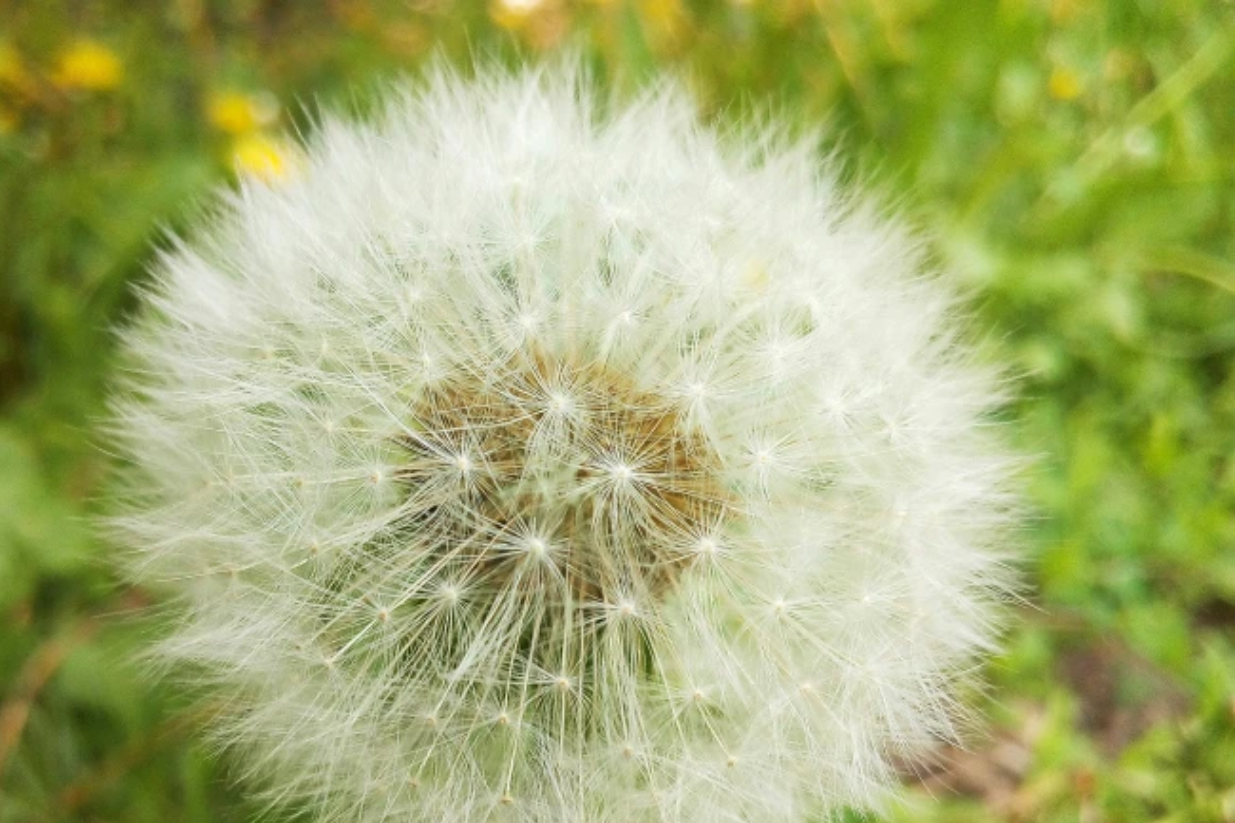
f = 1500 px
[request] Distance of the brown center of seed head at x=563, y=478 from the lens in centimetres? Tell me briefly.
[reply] Looks like 7.2 centimeters.
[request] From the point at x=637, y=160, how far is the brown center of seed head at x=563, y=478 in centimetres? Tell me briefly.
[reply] roughly 2.1 centimeters
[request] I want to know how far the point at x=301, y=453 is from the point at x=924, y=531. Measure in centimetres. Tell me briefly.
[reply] Roughly 3.2 centimeters in a straight line.
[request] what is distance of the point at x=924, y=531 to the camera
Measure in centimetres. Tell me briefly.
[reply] 7.8 centimeters or so.
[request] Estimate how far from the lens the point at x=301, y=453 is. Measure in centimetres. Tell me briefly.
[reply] I'd estimate 7.6 centimeters.
